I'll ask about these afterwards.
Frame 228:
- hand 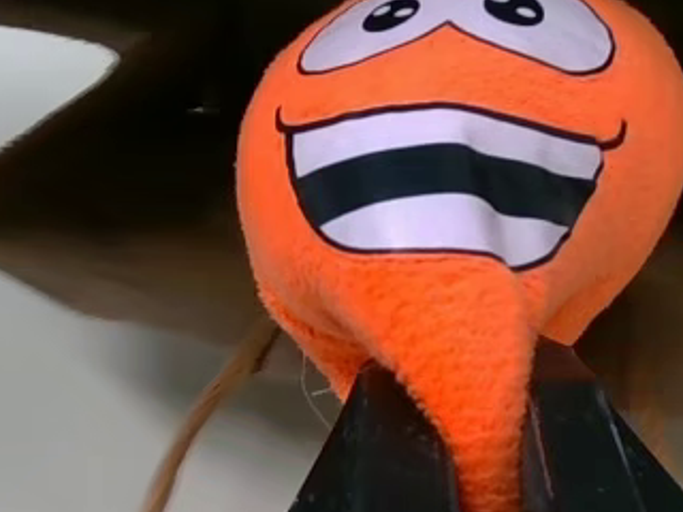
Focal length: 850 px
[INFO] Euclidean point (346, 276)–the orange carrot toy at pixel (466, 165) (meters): 0.018
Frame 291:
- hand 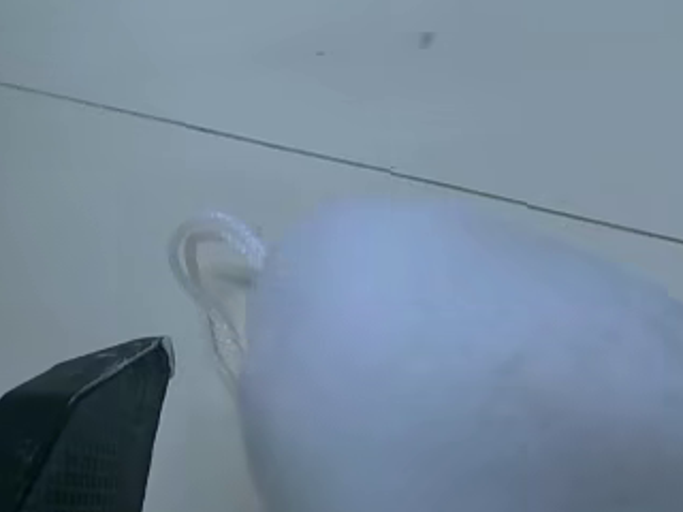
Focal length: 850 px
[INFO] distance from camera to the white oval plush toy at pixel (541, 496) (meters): 0.077
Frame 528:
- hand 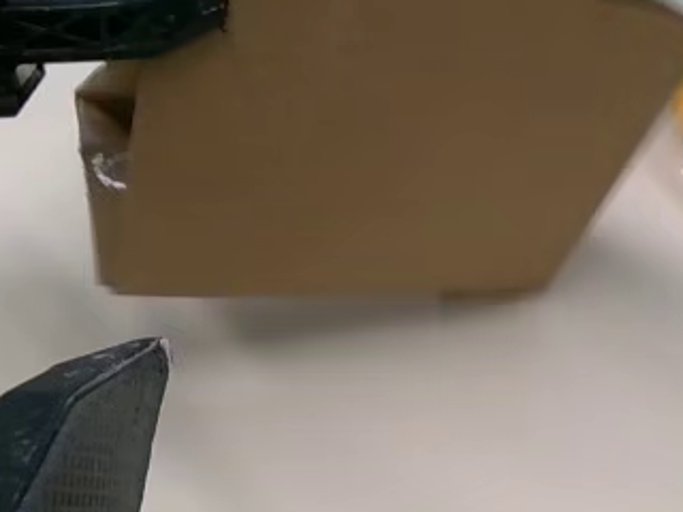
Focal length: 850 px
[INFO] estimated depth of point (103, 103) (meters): 0.312
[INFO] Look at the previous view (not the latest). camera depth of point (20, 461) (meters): 0.066
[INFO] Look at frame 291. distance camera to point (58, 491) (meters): 0.069
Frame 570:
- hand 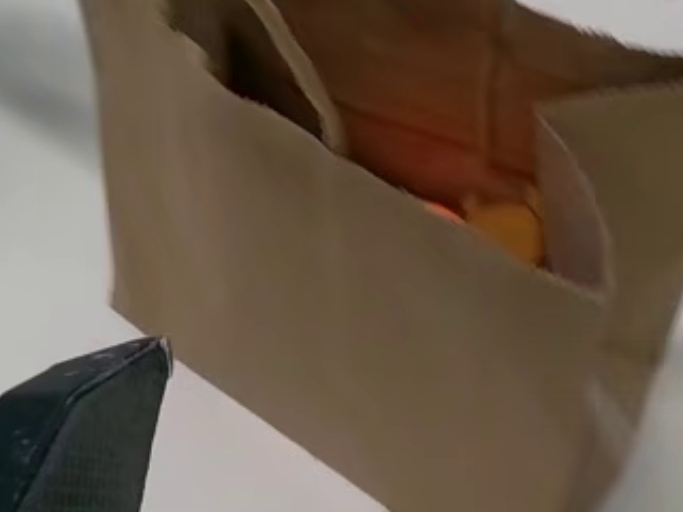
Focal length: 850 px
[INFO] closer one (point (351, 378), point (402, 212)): point (402, 212)
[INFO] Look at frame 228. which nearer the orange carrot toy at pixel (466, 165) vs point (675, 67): orange carrot toy at pixel (466, 165)
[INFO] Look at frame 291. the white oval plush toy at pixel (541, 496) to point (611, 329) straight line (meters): 0.020
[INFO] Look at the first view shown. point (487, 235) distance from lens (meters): 0.083
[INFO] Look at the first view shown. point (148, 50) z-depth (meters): 0.191
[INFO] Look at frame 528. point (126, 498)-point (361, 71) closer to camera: point (126, 498)
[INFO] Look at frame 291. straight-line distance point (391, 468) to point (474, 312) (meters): 0.018
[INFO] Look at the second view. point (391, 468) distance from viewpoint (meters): 0.081
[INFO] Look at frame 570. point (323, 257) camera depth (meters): 0.222
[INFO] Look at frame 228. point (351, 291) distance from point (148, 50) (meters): 0.126
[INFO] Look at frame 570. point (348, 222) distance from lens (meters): 0.207
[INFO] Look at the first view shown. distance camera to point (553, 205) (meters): 0.093
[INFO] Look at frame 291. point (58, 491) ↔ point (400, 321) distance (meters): 0.036
